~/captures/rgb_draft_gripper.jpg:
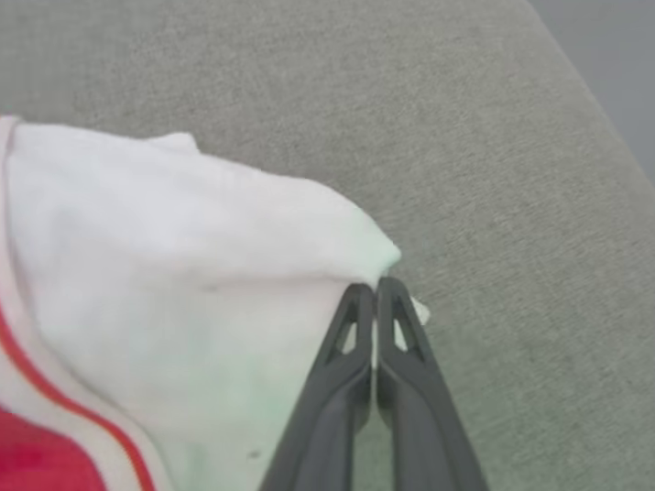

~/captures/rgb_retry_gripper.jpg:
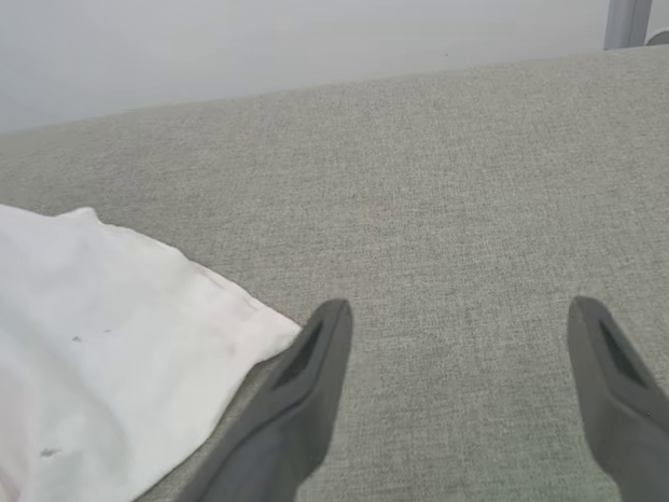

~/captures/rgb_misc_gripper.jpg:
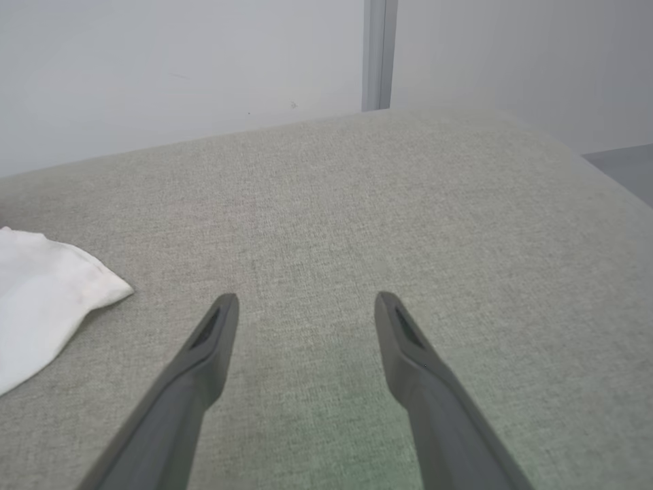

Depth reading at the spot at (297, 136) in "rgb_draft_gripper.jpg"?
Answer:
17.9 cm
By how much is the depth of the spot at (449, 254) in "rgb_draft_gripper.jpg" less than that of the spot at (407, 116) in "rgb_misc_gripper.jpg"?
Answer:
16.1 cm
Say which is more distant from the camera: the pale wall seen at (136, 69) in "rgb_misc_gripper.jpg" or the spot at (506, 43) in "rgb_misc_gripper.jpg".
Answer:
the spot at (506, 43) in "rgb_misc_gripper.jpg"
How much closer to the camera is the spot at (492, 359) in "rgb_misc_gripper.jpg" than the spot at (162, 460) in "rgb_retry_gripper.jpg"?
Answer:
3.9 cm
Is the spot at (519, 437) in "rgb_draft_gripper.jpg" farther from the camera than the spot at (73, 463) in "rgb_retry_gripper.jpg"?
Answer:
no
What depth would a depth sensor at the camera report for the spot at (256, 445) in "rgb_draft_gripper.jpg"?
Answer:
13.0 cm
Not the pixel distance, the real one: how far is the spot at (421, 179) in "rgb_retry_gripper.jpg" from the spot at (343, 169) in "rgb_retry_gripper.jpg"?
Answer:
4.2 cm
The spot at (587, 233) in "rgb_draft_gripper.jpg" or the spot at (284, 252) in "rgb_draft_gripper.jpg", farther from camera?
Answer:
the spot at (587, 233) in "rgb_draft_gripper.jpg"
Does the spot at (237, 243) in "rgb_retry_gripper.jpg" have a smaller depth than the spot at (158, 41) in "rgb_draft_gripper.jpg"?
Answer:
no
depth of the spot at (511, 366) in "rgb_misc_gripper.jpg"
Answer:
14.9 cm
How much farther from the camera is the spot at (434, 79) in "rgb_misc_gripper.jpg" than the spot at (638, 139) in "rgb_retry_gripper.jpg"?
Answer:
30.0 cm
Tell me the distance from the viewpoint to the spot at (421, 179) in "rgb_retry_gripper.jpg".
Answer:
25.5 cm
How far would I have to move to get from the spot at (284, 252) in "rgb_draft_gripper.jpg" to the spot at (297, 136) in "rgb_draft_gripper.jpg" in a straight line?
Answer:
6.8 cm
